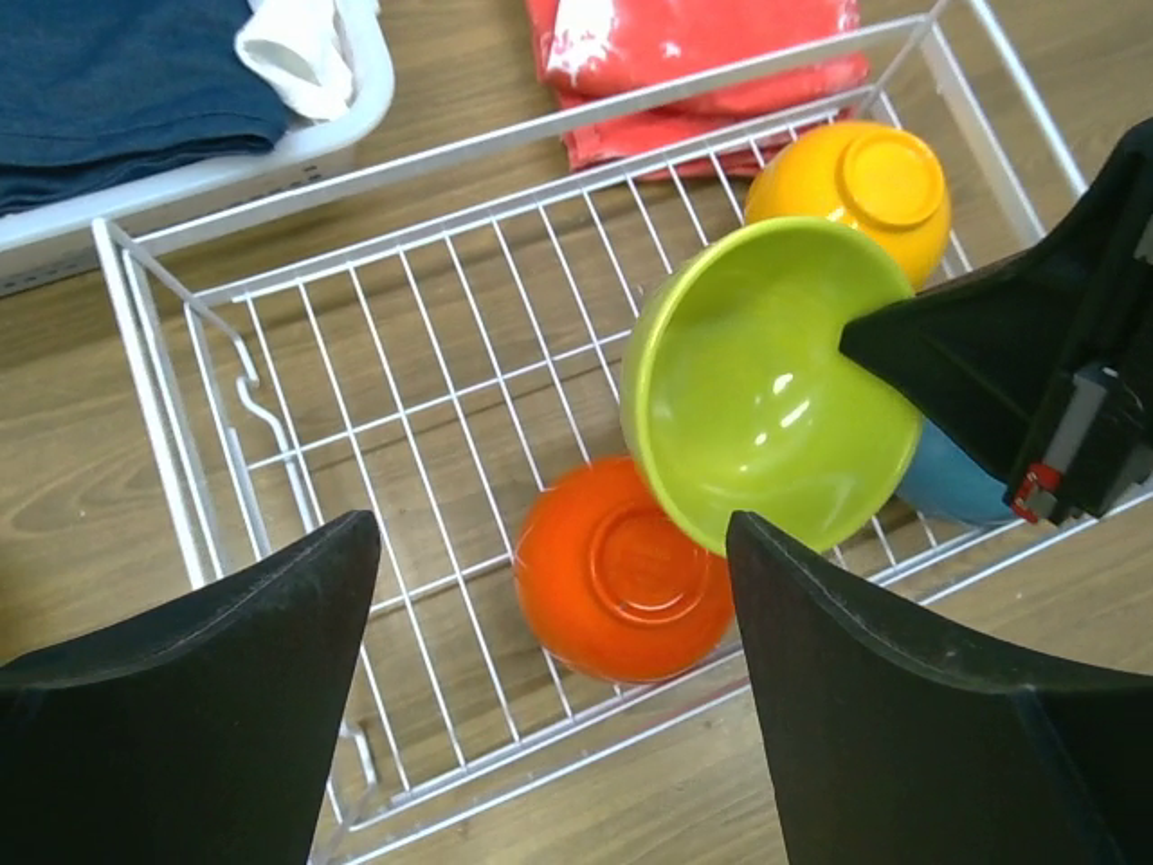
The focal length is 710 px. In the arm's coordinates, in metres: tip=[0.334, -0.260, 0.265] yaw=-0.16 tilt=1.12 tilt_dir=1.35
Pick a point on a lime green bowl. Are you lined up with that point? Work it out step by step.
Lime green bowl: at (746, 413)
Spot straight below the gripper: (519, 575)
Gap right in the image ≈ 0.081 m
Gap up in the image ≈ 0.056 m
Image right, in the arm's axes = (cos(yaw), sin(yaw)) = (cos(-0.16), sin(-0.16)) = (0.987, -0.159)
Image up, in the arm's axes = (-sin(yaw), cos(yaw)) = (0.159, 0.987)
Move = gap right · image right + gap up · image up = 0.081 · (0.987, -0.159) + 0.056 · (0.159, 0.987) = (0.089, 0.042) m
Goal = tip + move = (0.334, -0.260) + (0.089, 0.042) = (0.423, -0.218) m
Distance to move = √(0.089² + 0.042²) = 0.098 m
Lined up (within 0.02 m)? 0.098 ≥ 0.02, so no
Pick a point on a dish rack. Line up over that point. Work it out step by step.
Dish rack: at (418, 373)
Spot straight below the gripper: (519, 575)
Gap right in the image ≈ -0.057 m
Gap up in the image ≈ 0.116 m
Image right, in the arm's axes = (cos(yaw), sin(yaw)) = (cos(-0.16), sin(-0.16)) = (0.987, -0.159)
Image up, in the arm's axes = (-sin(yaw), cos(yaw)) = (0.159, 0.987)
Move = gap right · image right + gap up · image up = -0.057 · (0.987, -0.159) + 0.116 · (0.159, 0.987) = (-0.038, 0.124) m
Goal = tip + move = (0.334, -0.260) + (-0.038, 0.124) = (0.296, -0.136) m
Distance to move = √((-0.038)² + 0.124²) = 0.130 m
Lined up already (within 0.02 m)? 0.130 ≥ 0.02, so no
